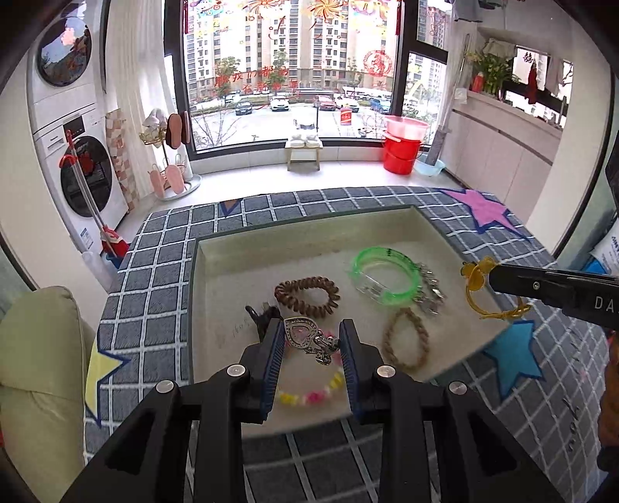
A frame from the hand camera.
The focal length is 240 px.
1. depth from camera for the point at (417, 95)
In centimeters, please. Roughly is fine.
156 cm
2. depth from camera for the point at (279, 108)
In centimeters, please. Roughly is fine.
158 cm
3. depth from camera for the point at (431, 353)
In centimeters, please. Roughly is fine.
19 cm
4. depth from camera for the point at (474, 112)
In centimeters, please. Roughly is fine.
126 cm
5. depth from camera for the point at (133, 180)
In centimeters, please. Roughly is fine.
131 cm
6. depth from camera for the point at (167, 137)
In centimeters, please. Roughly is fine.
117 cm
